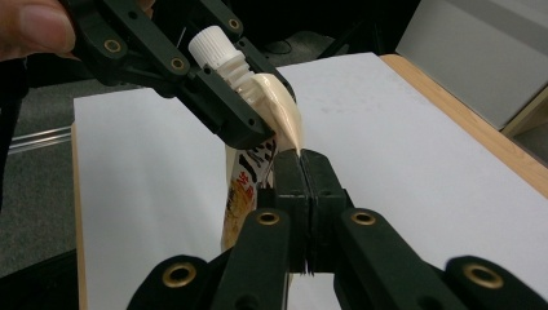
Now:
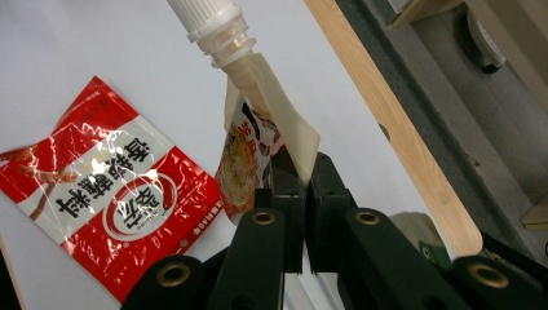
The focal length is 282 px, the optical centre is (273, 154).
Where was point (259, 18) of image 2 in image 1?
[448, 182]
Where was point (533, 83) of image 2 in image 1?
out of view
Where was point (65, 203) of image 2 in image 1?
out of view
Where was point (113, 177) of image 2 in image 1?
out of view
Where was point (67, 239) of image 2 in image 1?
out of view
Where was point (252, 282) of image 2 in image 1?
on the gripper
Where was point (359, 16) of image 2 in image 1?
hidden
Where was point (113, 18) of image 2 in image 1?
hidden
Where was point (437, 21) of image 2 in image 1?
[545, 131]
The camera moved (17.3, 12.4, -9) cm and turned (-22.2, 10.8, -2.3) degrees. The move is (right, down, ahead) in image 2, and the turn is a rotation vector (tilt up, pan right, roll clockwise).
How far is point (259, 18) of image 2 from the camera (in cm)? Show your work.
Same point in image 1: (448, 182)
Lens distortion: small
Without the rotation = (448, 182) rotated by (22.2, -10.8, 2.3) degrees = (386, 78)
Disparity in x = 386 - 259 = 127 px
Pixels from centre = 386 - 273 = 113 px
Depth = (focal length · move right - pixels from centre · move ahead) / disparity = (282 · 17.3 - 113 · (-9)) / 127 = (4878.6 - (-1017)) / 127 = 5895.6 / 127 = 46.4 cm
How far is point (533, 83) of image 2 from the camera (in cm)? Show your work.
Same point in image 1: out of view, so can't triangulate
Depth by eye ≈ 108.6 cm
